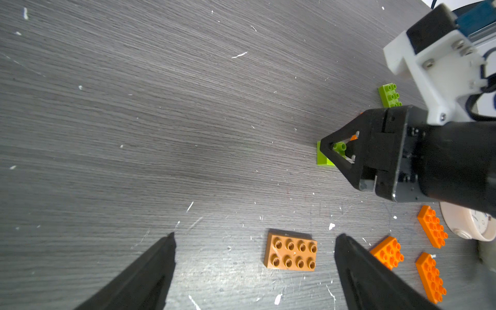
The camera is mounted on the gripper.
the green brick located at [390, 97] above/below tool axis (wrist cam):
up: 2.7 cm
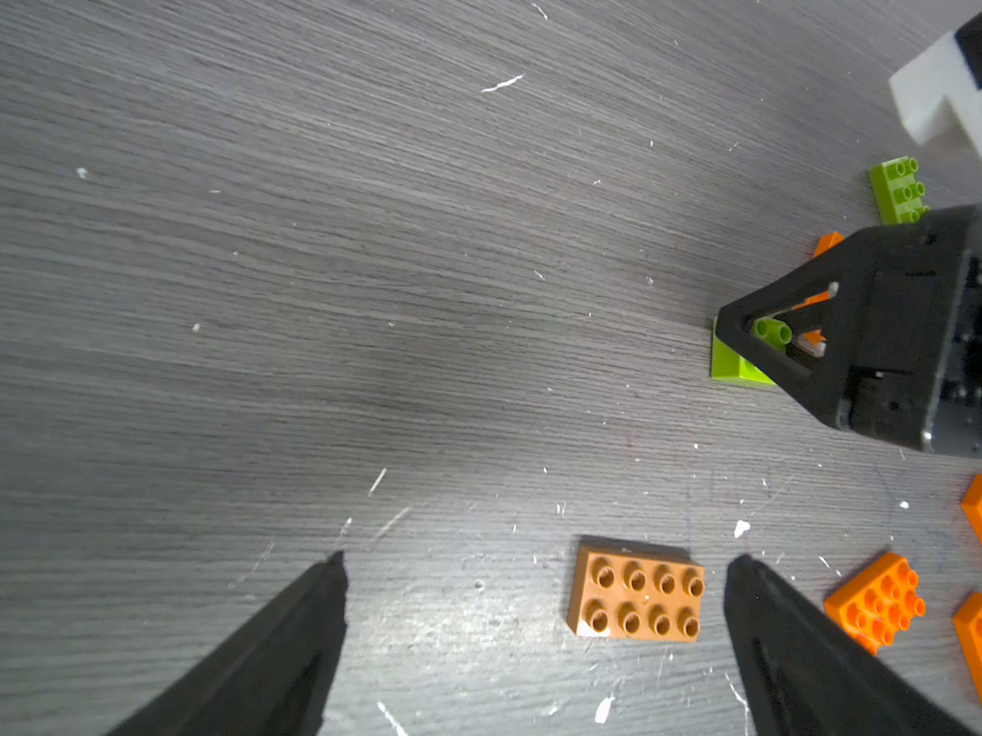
the green brick located at [896, 187] above/below tool axis (wrist cam):
up: 5.7 cm
